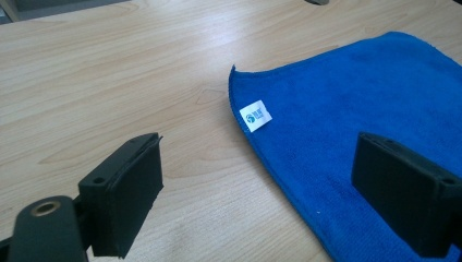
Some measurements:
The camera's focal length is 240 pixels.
When the blue terry cloth at pixel (379,87) is dragged toward the photo's centre, which side of it leads, left or right?
1) right
2) left

2

Pushing it away from the image centre, which direction does the blue terry cloth at pixel (379,87) go: left or right?
1) right
2) left

1

